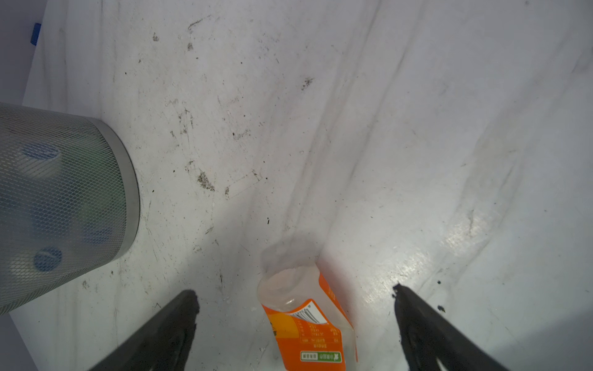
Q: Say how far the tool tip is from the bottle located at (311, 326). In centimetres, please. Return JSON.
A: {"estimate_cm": 10.3}
